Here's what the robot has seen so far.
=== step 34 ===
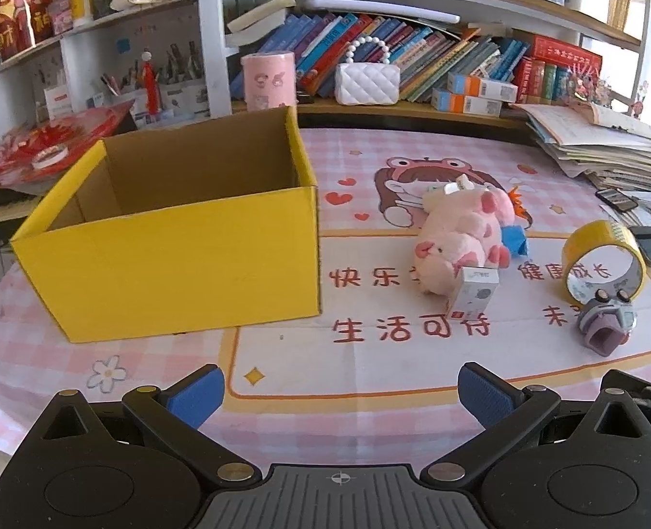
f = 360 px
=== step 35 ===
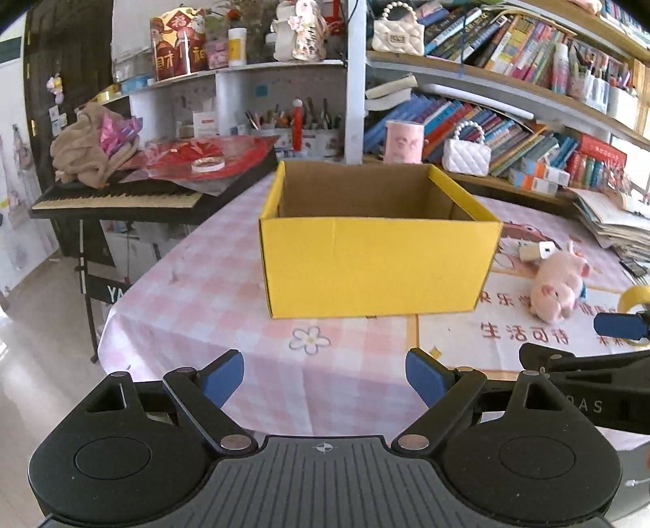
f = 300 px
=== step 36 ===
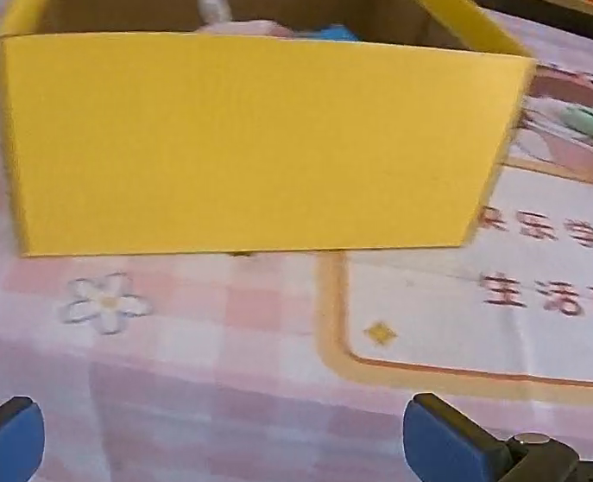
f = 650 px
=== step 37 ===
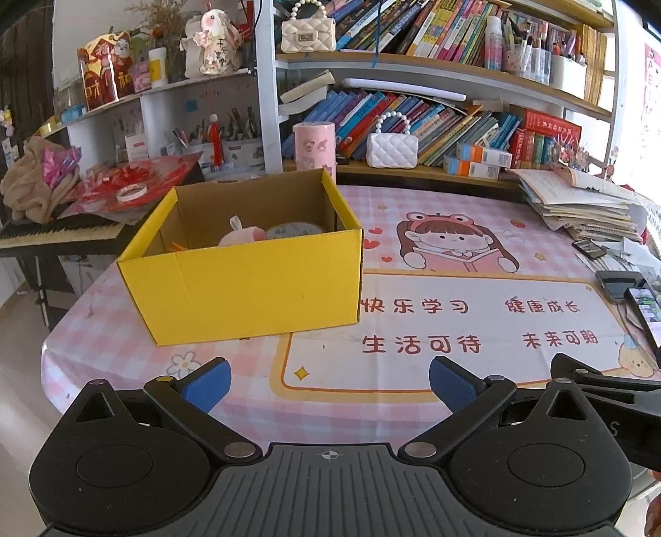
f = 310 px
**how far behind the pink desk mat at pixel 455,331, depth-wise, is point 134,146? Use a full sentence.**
Subtracting the depth of the pink desk mat at pixel 455,331 from that of point 134,146 gives 44.6 centimeters.

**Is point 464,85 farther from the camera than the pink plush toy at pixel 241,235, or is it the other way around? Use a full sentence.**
In this photo, of point 464,85 and the pink plush toy at pixel 241,235, the more distant one is point 464,85.

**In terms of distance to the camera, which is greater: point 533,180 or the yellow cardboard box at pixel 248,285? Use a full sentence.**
Between point 533,180 and the yellow cardboard box at pixel 248,285, the object deeper in the scene is point 533,180.

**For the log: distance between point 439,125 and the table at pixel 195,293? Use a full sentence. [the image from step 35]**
The direct distance between point 439,125 and the table at pixel 195,293 works out to 71.7 centimeters.

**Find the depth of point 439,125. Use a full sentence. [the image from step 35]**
Measured from the camera, point 439,125 is 69.2 centimeters away.

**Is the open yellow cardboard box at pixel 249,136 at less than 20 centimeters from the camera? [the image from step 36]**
No.

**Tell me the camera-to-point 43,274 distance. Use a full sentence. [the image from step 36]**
The camera is separated from point 43,274 by 29.3 centimeters.

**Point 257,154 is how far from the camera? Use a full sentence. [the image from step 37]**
The camera is separated from point 257,154 by 85.5 centimeters.

